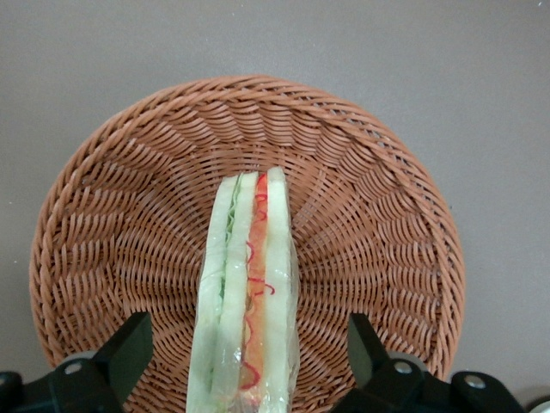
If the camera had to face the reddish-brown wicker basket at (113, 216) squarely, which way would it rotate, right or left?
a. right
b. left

b.

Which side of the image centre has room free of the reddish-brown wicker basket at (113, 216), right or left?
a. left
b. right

b.

